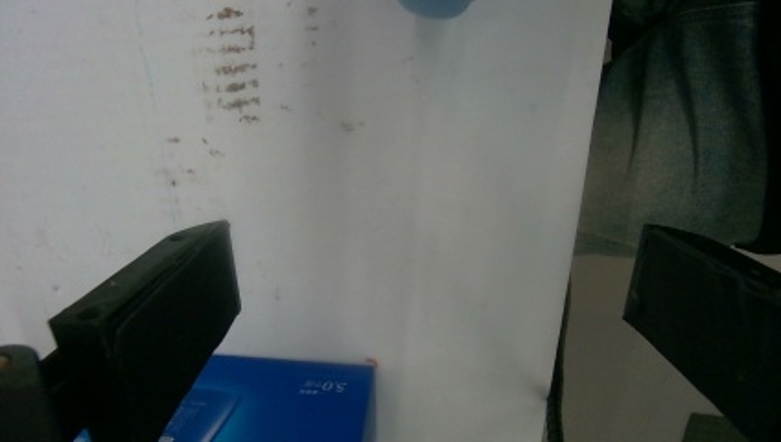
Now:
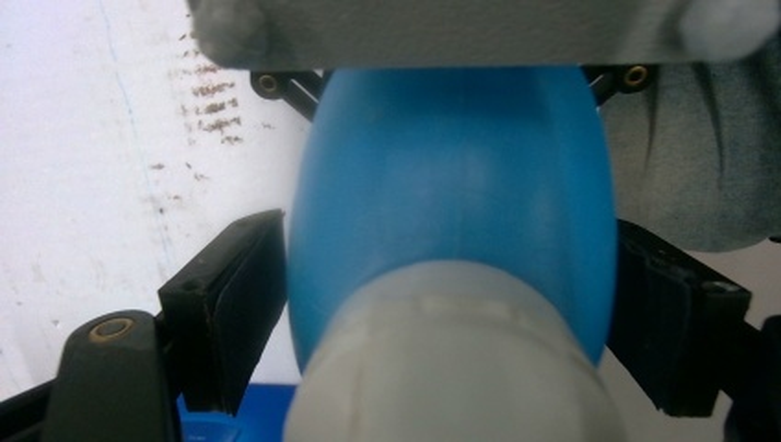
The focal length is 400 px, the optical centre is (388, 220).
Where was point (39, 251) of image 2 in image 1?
[46, 217]
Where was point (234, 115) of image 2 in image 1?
[254, 95]
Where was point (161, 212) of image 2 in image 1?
[173, 185]
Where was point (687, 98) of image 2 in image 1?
[669, 109]
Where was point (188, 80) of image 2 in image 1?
[212, 58]
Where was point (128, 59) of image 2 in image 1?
[153, 34]
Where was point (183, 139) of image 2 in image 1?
[201, 115]
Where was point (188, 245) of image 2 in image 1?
[198, 218]
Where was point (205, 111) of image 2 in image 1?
[226, 89]
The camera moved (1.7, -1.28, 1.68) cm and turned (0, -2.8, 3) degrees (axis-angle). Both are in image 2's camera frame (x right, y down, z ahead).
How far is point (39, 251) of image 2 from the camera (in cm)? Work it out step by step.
Same point in image 1: (46, 217)
Lens distortion: small
Corrected for the turn = (46, 217) rotated by (0, 2.8, -3) degrees = (79, 234)
Parallax in x = 79 - 39 = 40 px
Pixels from centre = 79 - 388 = -309 px
Depth = (focal length × move right - pixels from centre × move ahead) / parallax = (400 × 1.7 - (-309) × 1.68) / 40 = (680 - (-519.12)) / 40 = 1199.12 / 40 = 30.0 cm
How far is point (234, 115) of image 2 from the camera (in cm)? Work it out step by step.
Same point in image 1: (254, 95)
Lens distortion: small
Corrected for the turn = (254, 95) rotated by (0, 2.8, -3) degrees = (269, 103)
Parallax in x = 269 - 234 = 35 px
Pixels from centre = 269 - 388 = -119 px
Depth = (focal length × move right - pixels from centre × move ahead) / parallax = (400 × 1.7 - (-119) × 1.68) / 35 = (680 - (-199.92)) / 35 = 879.92 / 35 = 25.1 cm
